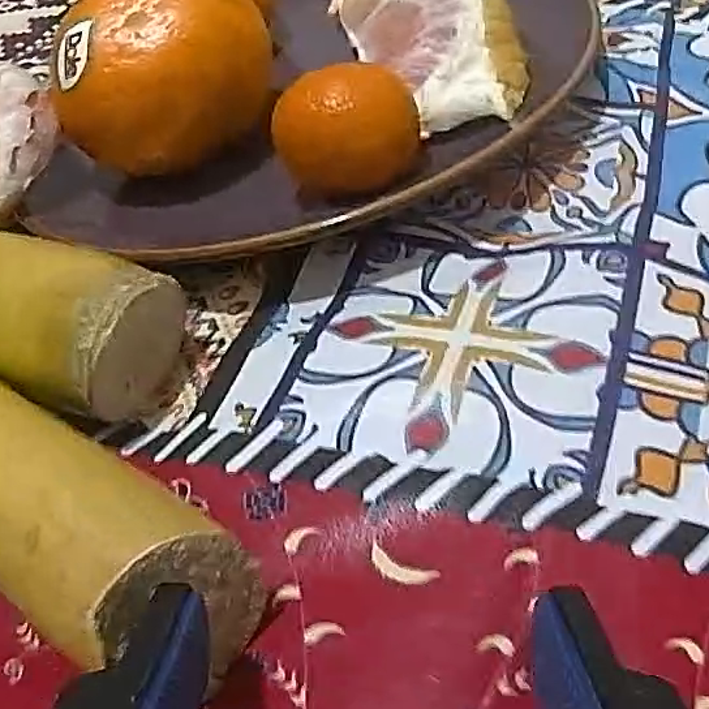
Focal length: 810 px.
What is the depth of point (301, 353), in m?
0.178
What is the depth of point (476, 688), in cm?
12.5
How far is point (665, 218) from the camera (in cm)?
18.2
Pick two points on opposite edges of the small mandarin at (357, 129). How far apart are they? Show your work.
Physical size ~ 3.7 cm
Edges: (273, 144), (418, 119)
Size in the image = sqrt((418 - 273)**2 + (144 - 119)**2) = 147 px
